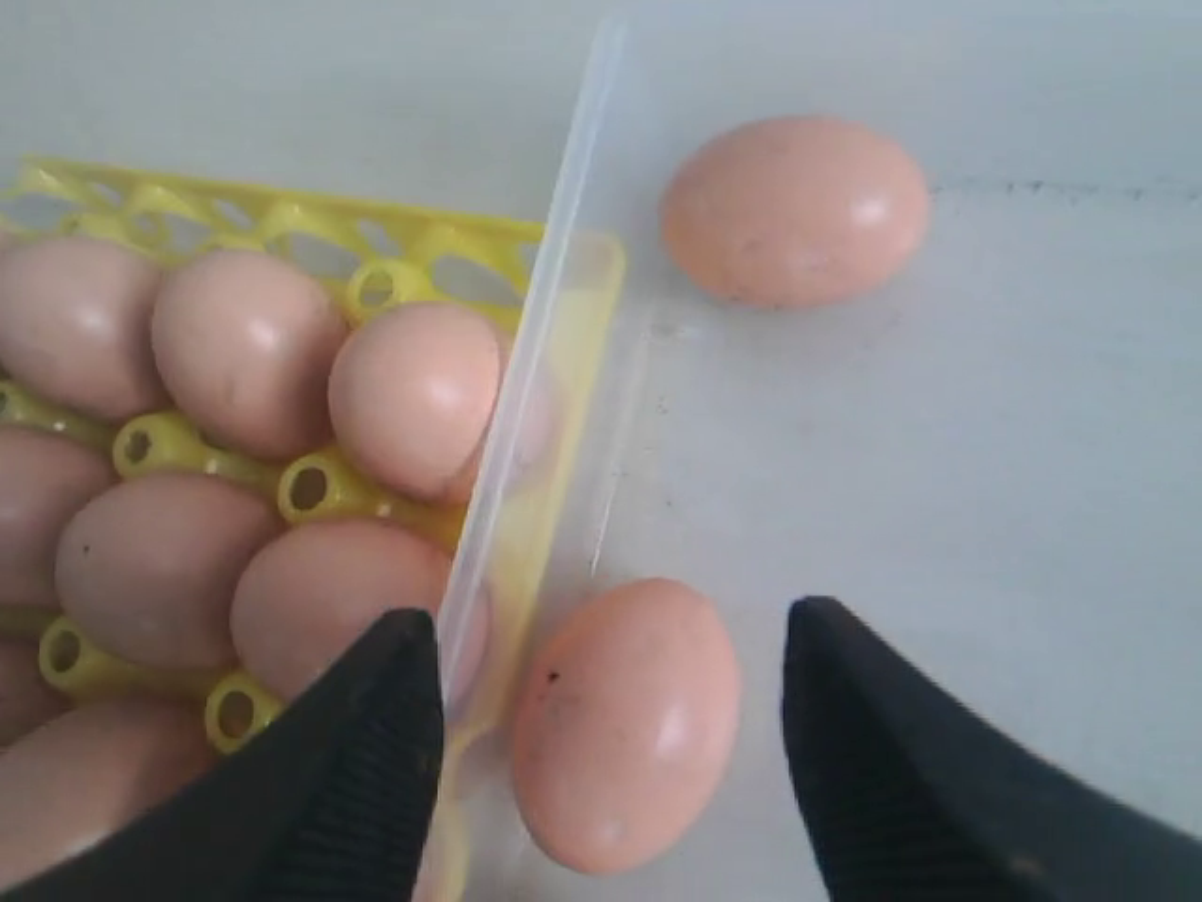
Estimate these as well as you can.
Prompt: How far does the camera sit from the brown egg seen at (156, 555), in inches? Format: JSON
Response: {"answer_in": 7.0}

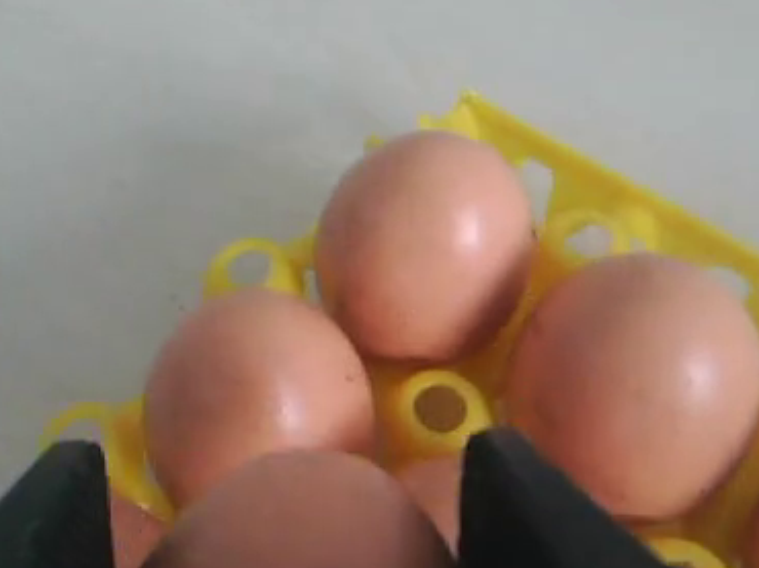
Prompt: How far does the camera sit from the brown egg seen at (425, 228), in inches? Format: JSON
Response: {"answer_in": 7.0}

